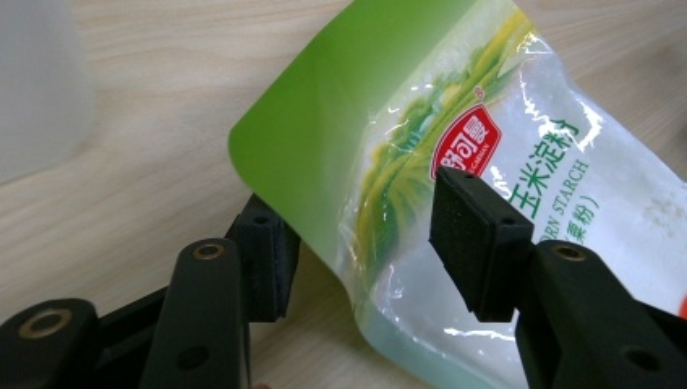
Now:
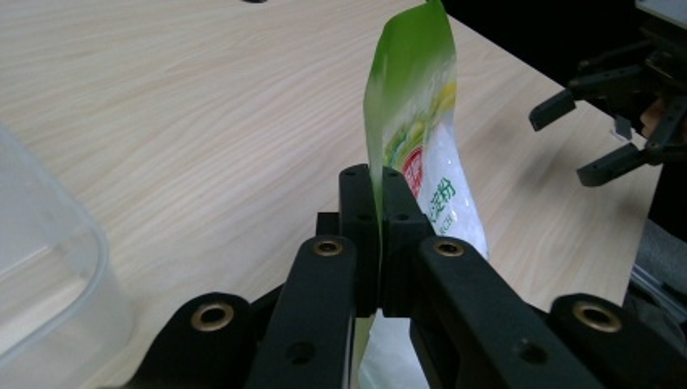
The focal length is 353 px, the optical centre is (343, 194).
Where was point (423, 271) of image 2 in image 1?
on the gripper
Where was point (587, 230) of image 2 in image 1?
out of view
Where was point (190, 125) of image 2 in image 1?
out of view
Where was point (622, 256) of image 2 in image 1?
out of view
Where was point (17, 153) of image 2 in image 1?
out of view
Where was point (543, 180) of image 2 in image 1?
out of view
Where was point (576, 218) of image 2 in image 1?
out of view
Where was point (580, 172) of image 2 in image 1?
out of view
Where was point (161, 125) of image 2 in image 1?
out of view
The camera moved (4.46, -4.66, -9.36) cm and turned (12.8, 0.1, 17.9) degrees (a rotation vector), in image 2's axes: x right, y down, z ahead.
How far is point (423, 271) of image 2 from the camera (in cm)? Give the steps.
Match in image 1: it moves with the camera, so can't triangulate
Depth ≈ 7.4 cm
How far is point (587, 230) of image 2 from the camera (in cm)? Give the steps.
Match in image 1: out of view, so can't triangulate
Depth ≈ 33.6 cm
